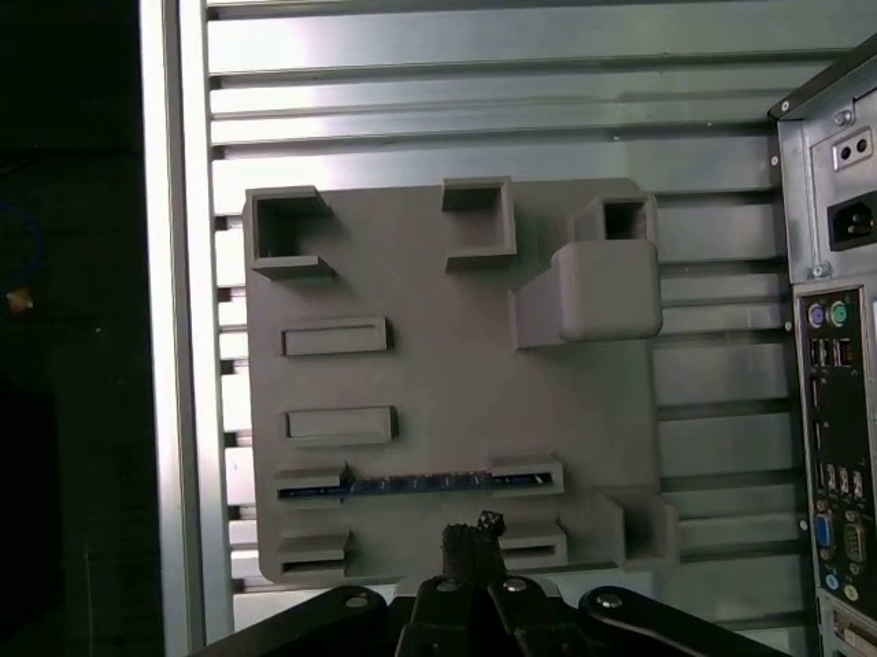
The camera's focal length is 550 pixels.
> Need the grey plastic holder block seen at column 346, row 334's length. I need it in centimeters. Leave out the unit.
5.5
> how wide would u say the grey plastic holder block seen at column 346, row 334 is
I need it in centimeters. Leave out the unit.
1.7
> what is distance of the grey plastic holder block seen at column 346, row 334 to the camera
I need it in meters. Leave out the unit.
0.282
